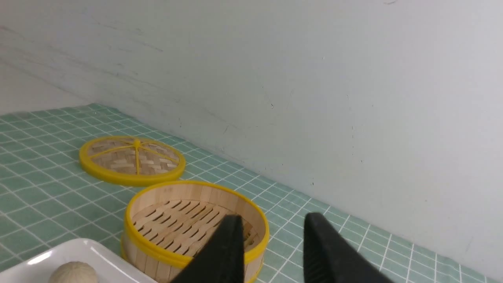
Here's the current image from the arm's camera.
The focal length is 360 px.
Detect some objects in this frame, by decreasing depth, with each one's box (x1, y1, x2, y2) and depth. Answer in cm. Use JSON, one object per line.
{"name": "bamboo steamer lid", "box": [79, 136, 186, 187], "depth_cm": 76.1}
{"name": "round bamboo steamer basket", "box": [121, 181, 270, 283], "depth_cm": 58.5}
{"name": "white tray", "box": [0, 239, 156, 283], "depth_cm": 48.9}

